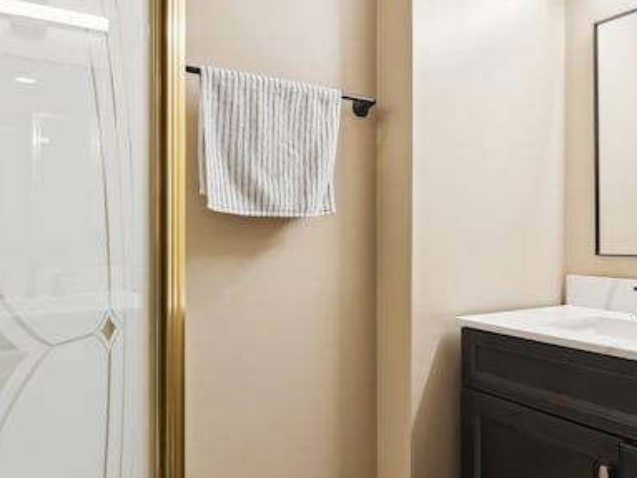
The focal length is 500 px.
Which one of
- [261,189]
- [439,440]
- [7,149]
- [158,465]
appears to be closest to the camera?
[7,149]

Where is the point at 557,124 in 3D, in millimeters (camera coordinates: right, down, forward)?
(863, -417, 1876)

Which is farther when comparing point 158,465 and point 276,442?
point 276,442

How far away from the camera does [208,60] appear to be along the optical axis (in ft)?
4.25

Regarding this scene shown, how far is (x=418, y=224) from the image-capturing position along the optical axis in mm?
1485

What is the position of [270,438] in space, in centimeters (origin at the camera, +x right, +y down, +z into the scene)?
(-14, 56, 140)

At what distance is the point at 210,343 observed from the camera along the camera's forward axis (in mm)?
1298

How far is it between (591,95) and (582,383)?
109cm

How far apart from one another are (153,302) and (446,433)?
1.02m

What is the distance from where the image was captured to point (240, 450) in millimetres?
1349

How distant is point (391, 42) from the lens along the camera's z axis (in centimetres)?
154

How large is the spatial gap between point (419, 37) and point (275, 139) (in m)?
0.54

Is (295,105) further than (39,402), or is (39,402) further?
(295,105)

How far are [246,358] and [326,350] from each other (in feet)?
0.88

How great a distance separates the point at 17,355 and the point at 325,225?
0.91 m

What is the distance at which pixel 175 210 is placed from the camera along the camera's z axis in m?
1.05

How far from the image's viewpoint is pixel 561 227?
1889mm

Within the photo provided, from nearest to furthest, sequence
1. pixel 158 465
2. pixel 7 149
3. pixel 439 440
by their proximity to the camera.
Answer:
pixel 7 149
pixel 158 465
pixel 439 440

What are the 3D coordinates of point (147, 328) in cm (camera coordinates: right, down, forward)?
(-36, 19, 101)

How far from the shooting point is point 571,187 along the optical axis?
1.89 m

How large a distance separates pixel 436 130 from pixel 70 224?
1071 millimetres

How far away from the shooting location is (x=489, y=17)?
165cm
